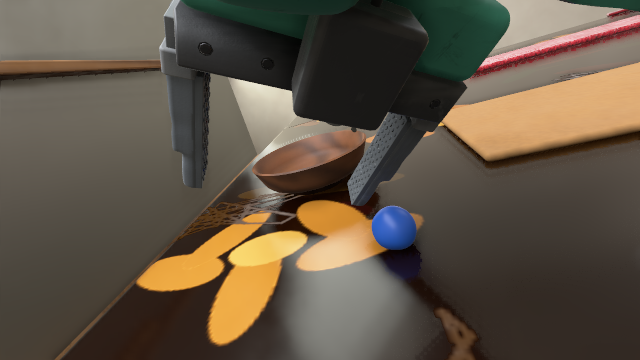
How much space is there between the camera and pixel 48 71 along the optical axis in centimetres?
40.5

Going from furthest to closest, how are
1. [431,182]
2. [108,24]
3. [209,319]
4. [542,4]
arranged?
[542,4] > [108,24] > [431,182] > [209,319]

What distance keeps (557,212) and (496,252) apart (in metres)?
0.049

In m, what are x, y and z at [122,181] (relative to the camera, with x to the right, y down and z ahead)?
(-0.348, 0.003, 0.509)

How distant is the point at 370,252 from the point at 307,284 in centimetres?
4.2

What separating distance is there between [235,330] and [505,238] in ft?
0.494

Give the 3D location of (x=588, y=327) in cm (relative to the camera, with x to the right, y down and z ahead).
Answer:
(9.6, 5.2, 10.3)

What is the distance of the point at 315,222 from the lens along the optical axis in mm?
231

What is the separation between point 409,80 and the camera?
0.371 ft

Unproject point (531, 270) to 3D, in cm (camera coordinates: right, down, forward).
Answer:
(9.6, 4.1, 13.1)

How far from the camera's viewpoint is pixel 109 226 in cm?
46.7

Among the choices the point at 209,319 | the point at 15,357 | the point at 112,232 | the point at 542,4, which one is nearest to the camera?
the point at 209,319

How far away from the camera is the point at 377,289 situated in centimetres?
14.7

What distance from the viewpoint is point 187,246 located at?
0.258m

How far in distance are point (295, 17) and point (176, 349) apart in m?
0.164

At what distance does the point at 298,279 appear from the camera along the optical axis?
172 mm

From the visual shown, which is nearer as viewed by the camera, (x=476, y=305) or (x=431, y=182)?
(x=476, y=305)

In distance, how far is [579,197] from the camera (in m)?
0.168

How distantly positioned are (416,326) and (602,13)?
2.110 m

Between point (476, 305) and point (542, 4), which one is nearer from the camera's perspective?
point (476, 305)

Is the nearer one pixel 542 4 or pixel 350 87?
pixel 350 87

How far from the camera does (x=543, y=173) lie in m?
0.202

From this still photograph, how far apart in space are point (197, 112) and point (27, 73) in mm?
426
